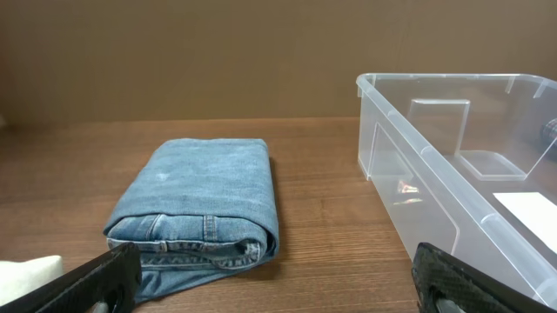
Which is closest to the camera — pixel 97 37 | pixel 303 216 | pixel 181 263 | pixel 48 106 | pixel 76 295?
pixel 76 295

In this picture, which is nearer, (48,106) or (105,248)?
(105,248)

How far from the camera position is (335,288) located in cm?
26.9

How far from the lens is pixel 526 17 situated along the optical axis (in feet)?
1.739

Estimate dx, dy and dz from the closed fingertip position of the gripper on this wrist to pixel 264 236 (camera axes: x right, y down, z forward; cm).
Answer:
(-1.4, 4.2, 17.3)

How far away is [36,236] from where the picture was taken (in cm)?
32.3

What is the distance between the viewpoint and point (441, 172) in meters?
0.209

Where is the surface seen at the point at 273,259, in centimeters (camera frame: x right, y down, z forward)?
(-0.6, 10.8, 29.8)

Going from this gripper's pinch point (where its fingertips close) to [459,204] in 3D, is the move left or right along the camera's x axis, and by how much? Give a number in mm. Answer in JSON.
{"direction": "right", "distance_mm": 123}

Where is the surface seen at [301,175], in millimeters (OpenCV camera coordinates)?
(33, 27, 433)

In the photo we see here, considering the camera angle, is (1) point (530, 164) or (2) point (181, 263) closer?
(2) point (181, 263)

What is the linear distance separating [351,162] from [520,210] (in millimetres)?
228

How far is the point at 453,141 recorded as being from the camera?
1.509 feet

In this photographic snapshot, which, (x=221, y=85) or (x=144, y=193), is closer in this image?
(x=144, y=193)

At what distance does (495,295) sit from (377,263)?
25.2 cm

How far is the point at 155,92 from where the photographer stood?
1.909 ft

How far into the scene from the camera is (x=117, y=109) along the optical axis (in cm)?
59.7

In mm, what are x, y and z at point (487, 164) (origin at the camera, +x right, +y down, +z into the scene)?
(334, 12, 449)

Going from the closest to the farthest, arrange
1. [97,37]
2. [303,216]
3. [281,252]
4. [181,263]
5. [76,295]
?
[76,295], [181,263], [281,252], [303,216], [97,37]

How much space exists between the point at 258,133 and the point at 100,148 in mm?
288

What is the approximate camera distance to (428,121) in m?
0.443

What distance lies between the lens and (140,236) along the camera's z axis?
25.6 cm

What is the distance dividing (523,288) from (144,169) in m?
0.380

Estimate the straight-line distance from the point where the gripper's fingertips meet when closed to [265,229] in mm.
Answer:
188

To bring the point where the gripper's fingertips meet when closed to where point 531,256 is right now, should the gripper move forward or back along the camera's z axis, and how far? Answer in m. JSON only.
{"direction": "forward", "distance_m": 0.046}

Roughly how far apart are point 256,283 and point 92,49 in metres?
0.536

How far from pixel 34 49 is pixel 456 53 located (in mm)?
820
